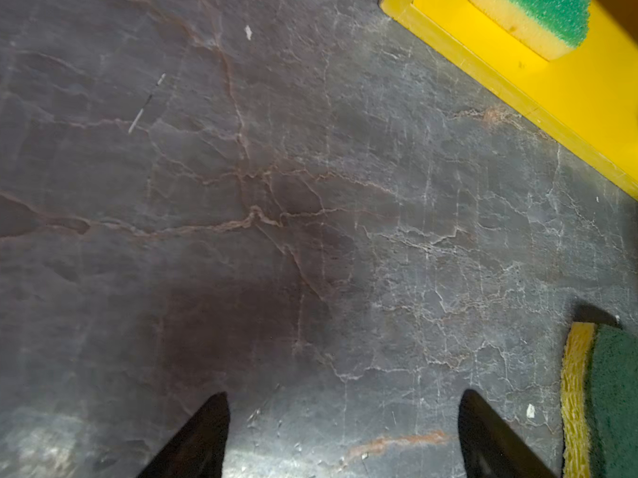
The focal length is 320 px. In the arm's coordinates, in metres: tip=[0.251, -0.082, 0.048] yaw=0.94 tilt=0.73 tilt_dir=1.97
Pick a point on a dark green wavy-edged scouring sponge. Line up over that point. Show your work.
Dark green wavy-edged scouring sponge: pixel (611, 376)
Spot straight below the gripper: (303, 372)
Gap right in the image ~ 0.176 m
Gap up in the image ~ -0.017 m
Image right, in the arm's axes = (cos(yaw), sin(yaw)) = (cos(0.94), sin(0.94)) = (0.590, 0.808)
Image up, in the arm's axes = (-sin(yaw), cos(yaw)) = (-0.808, 0.590)
Move = gap right * image right + gap up * image up = 0.176 * (0.590, 0.808) + (-0.017) * (-0.808, 0.590) = (0.118, 0.132) m
Target = tip + move = (0.251, -0.082) + (0.118, 0.132) = (0.369, 0.050) m
Length of the move = sqrt(0.118**2 + 0.132**2) = 0.177 m
Lined up before moving (within 0.02 m)? 0.177 >= 0.02, so no
